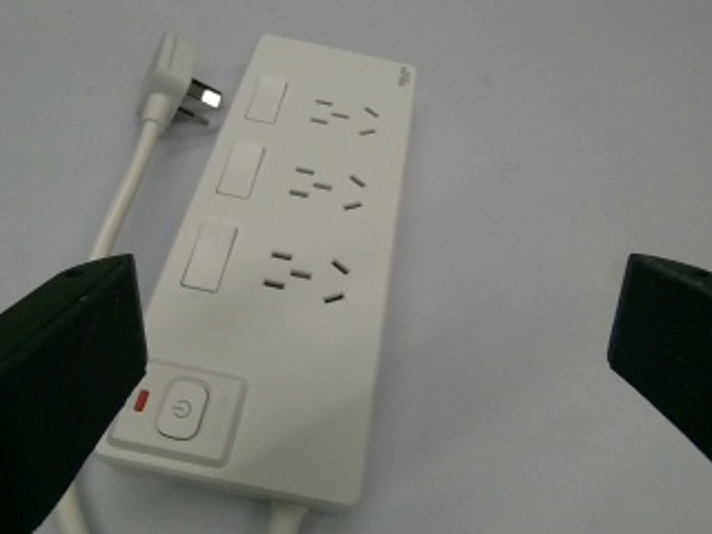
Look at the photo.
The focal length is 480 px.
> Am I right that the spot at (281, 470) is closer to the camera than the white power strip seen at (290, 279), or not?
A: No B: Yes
B
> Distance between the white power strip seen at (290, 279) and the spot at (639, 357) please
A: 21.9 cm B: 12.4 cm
B
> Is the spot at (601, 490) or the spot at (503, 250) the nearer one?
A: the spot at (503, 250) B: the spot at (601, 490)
B
